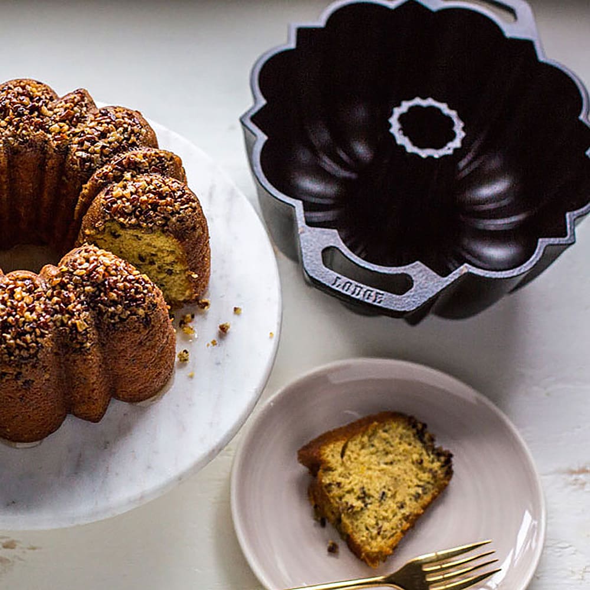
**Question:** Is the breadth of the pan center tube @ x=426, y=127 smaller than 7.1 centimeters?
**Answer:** yes

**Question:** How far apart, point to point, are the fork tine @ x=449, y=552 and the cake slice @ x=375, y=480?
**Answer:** 7.1 centimeters

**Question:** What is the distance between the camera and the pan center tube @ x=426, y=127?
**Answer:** 103.8 centimeters

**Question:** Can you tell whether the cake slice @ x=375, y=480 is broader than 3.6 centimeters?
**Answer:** yes

